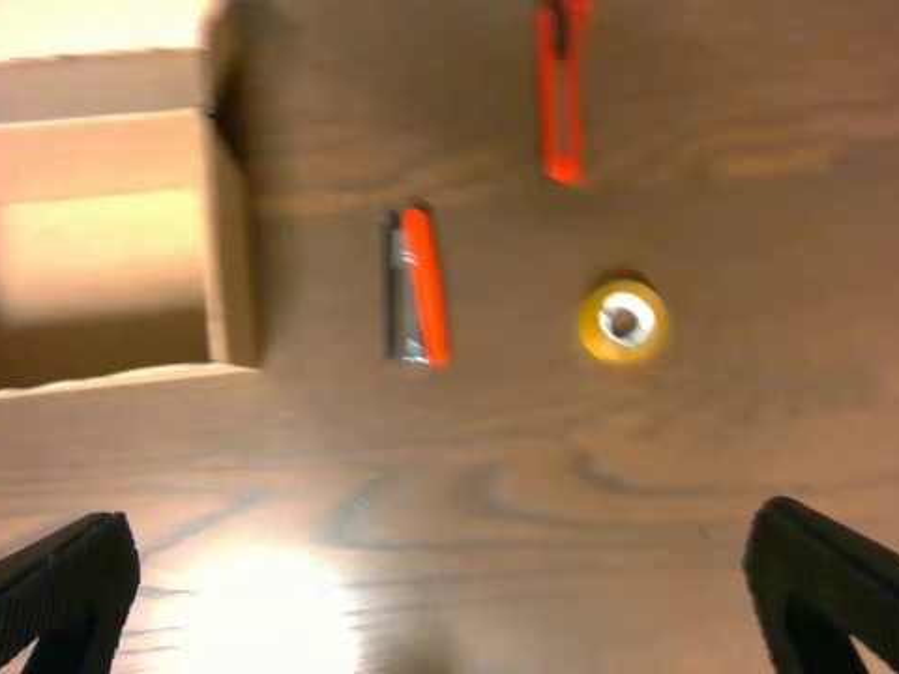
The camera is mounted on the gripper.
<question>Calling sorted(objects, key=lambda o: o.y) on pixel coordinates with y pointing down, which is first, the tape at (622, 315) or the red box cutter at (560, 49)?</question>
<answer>the red box cutter</answer>
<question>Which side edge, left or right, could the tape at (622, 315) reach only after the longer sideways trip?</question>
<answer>left</answer>
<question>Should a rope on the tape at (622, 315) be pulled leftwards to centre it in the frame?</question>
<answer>yes</answer>
